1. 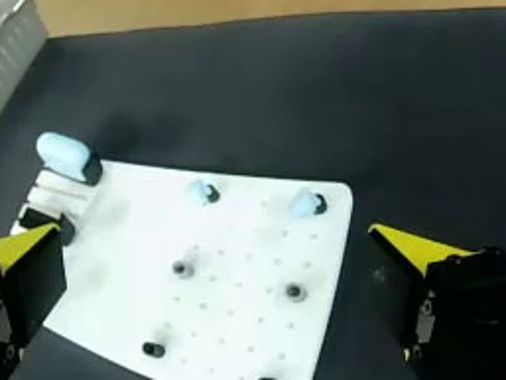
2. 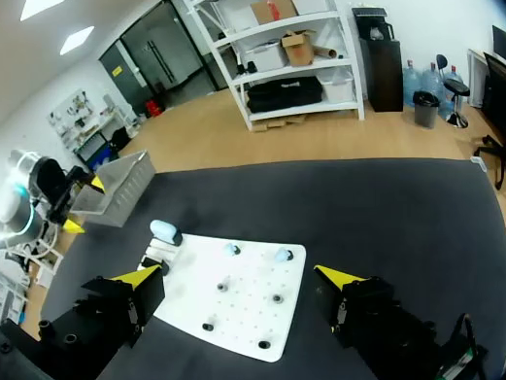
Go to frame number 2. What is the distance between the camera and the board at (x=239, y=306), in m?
0.238 m

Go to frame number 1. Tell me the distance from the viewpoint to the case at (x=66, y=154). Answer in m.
0.327 m

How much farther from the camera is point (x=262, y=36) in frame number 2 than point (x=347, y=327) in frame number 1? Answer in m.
1.317 m

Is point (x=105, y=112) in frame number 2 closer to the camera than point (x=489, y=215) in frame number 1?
Nope

